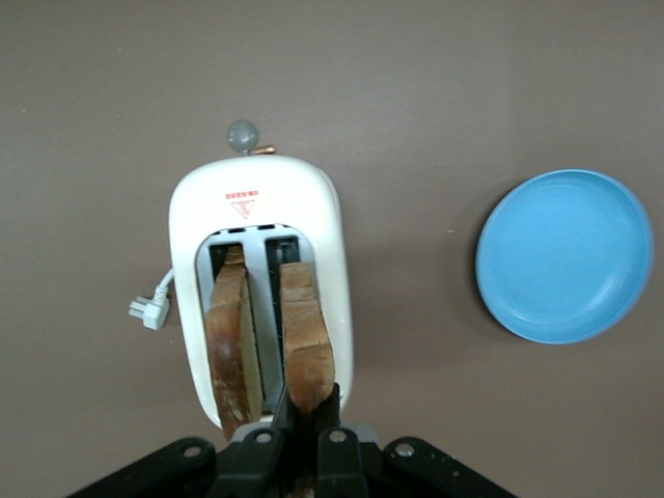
**Question:** Depth order question: does the point at x=47, y=100 come after the point at x=197, y=315 going away from the camera? Write 1 for yes and 0 for no.
**Answer:** 1

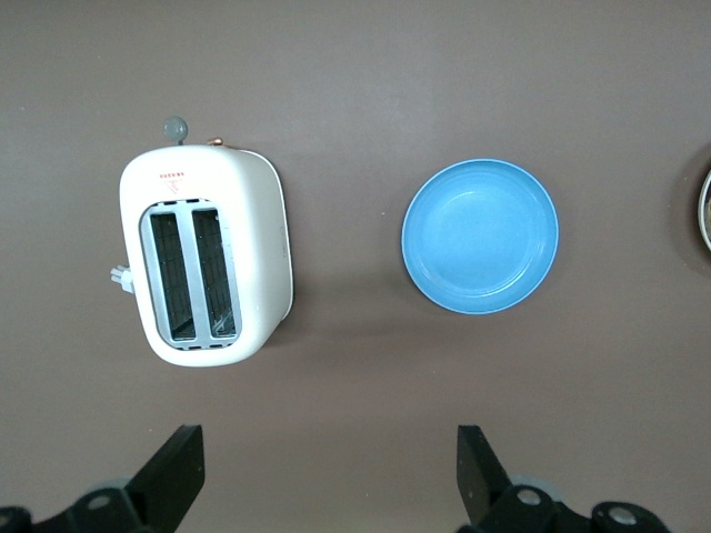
**Question:** Depth order question: does the point at x=17, y=361 come after the point at x=250, y=158 going away from the camera? Write 1 for yes and 0 for no.
**Answer:** 1

